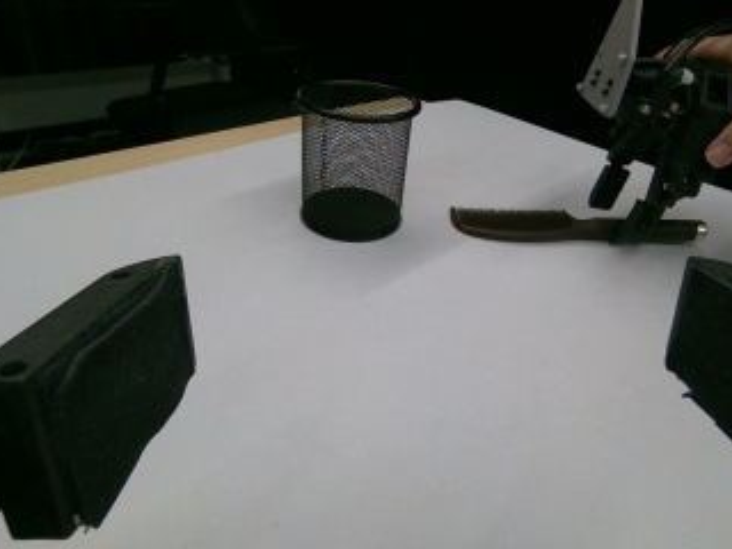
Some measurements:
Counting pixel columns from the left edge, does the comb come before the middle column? no
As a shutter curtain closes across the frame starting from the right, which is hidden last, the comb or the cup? the cup
